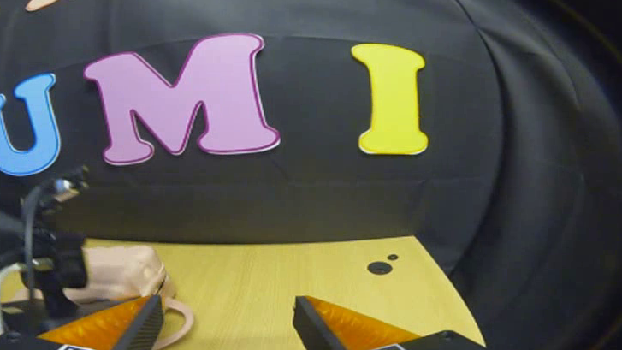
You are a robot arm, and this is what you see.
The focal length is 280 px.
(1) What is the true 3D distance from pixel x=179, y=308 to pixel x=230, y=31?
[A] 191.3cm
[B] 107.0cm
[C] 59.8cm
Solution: C
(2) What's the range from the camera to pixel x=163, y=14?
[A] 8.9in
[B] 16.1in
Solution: B
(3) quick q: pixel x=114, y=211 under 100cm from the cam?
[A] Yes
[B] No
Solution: A
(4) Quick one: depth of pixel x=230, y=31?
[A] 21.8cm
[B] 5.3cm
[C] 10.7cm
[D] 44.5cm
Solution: D
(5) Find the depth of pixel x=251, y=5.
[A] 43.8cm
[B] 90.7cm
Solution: A
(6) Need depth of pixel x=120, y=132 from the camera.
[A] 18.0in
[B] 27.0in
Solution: A
